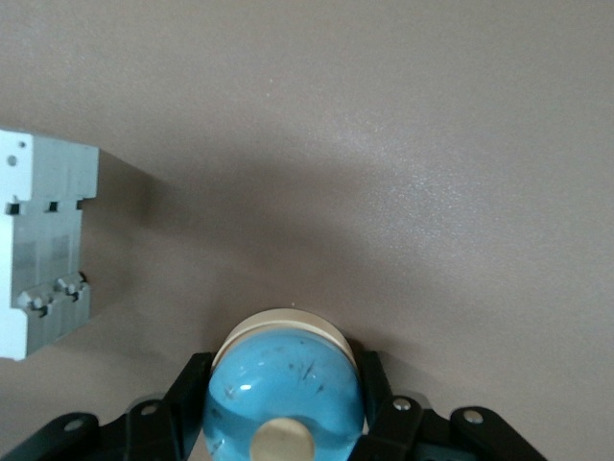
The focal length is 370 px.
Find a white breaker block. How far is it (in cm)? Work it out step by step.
Position in the image: (48, 175)
Edge pixels: (49, 138), (49, 342)
Size in the image = 342 − 138 = 204 px
Actual size ≈ 7.2 cm
Depth = focal length × actual size ÷ size in the image = 370 × 7.2 ÷ 204 = 13.1 cm
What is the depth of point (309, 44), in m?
0.14
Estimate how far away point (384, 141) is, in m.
0.14
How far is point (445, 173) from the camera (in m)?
0.14
